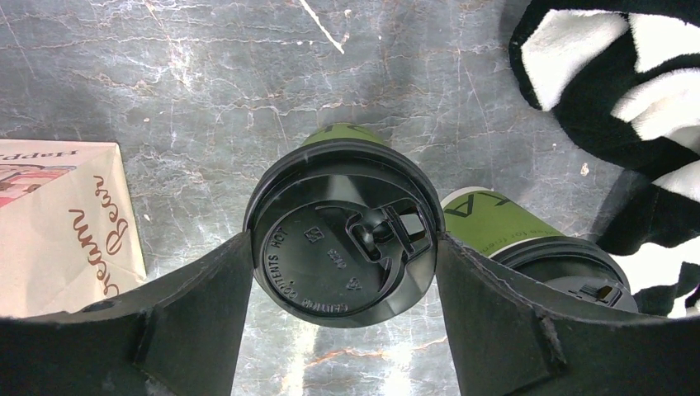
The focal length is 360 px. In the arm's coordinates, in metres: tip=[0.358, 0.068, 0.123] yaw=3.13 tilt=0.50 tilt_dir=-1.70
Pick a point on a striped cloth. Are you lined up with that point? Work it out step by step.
Striped cloth: at (611, 58)
Where the gripper would land: (344, 239)
Error right in the picture ≈ 0.161 m
Error up in the picture ≈ 0.070 m
Picture right, in the arm's axes = (cos(yaw), sin(yaw)) = (cos(3.13), sin(3.13)) = (-1.000, 0.012)
Picture up, in the arm's axes = (-sin(yaw), cos(yaw)) = (-0.012, -1.000)
Move = error right · picture right + error up · picture up = 0.161 · (-1.000, 0.012) + 0.070 · (-0.012, -1.000) = (-0.162, -0.068) m
Target = tip + move = (0.358, 0.068) + (-0.162, -0.068) = (0.196, 0.000) m
Distance to move = √((-0.162)² + (-0.068)²) = 0.176 m
Lined up (within 0.02 m)? 0.176 ≥ 0.02, so no
